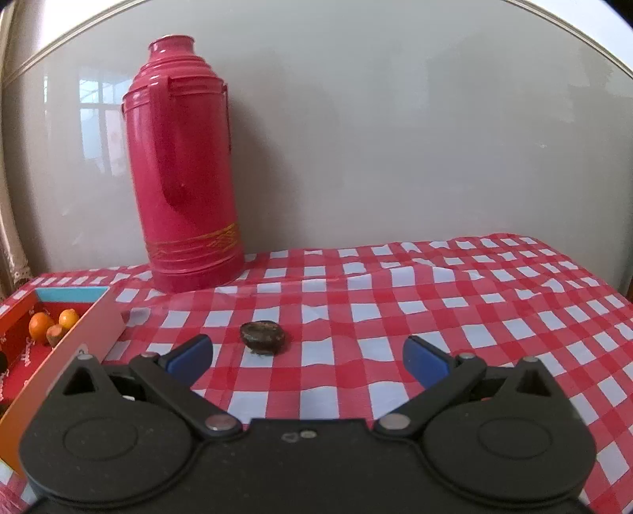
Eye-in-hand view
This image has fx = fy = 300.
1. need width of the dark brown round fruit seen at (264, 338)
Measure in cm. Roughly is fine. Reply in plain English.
The dark brown round fruit seen at (264, 338) measures 4 centimeters across.
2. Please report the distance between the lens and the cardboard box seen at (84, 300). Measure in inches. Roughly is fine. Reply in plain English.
Looking through the camera, the cardboard box seen at (84, 300) is about 11 inches away.
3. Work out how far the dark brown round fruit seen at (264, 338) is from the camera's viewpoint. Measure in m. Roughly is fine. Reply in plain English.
The range from the camera to the dark brown round fruit seen at (264, 338) is 0.26 meters.
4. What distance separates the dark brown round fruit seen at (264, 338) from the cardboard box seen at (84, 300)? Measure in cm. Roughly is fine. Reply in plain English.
In the real scene, the dark brown round fruit seen at (264, 338) and the cardboard box seen at (84, 300) are separated by 24 centimeters, point to point.
